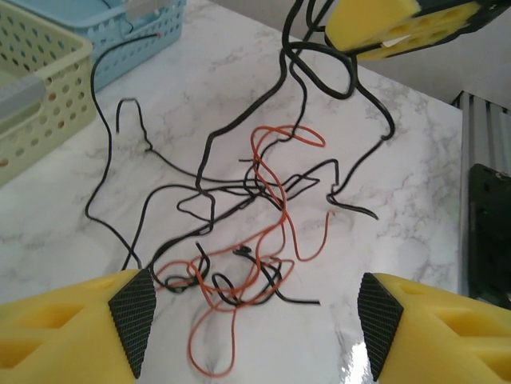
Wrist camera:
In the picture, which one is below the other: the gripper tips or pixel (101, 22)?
the gripper tips

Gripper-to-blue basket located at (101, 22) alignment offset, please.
15.5 centimetres to the left, 7.0 centimetres up

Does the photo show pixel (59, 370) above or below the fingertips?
below

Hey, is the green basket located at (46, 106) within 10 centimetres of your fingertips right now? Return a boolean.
false

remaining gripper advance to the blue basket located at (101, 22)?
27.1 centimetres

